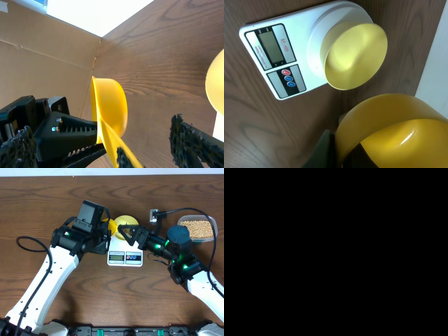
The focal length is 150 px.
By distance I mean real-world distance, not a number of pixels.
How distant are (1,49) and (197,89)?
2.737 ft

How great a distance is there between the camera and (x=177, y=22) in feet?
1.408

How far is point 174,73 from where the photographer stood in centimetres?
39.0

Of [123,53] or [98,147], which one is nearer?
[98,147]

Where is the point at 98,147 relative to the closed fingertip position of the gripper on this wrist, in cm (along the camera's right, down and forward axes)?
(-0.4, 2.6, 4.9)

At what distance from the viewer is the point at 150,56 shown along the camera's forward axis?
488mm

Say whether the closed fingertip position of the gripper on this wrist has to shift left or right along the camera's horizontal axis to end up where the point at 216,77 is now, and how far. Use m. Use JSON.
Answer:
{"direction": "right", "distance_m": 0.158}

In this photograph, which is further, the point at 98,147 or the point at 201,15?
the point at 201,15

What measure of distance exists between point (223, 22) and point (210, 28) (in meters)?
0.022

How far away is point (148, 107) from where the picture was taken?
43.3 centimetres

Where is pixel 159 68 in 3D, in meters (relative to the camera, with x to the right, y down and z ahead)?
(0.132, -0.042, 0.436)

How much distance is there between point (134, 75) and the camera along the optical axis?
0.531 m

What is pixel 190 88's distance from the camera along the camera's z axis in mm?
342

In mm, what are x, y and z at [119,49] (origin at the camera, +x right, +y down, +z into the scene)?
(33, -154, 687)

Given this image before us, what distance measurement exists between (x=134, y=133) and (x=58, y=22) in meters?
0.726

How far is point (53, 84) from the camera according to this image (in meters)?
0.808

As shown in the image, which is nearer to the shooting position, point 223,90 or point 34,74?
point 223,90

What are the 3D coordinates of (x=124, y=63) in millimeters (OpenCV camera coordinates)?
(49, -81, 610)

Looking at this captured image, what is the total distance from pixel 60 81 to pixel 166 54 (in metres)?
0.595

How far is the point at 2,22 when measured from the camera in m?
0.702

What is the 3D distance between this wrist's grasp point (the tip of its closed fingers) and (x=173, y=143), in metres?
0.044

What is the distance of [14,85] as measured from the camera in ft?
2.376

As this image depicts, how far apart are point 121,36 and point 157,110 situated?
42.5 centimetres

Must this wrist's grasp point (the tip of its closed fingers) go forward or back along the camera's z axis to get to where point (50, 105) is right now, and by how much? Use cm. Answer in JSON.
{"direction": "forward", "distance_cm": 8.7}

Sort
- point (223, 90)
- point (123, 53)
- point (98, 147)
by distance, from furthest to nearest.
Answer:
1. point (123, 53)
2. point (223, 90)
3. point (98, 147)

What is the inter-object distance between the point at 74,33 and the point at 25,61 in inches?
12.37

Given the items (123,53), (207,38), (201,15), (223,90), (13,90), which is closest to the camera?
(223,90)
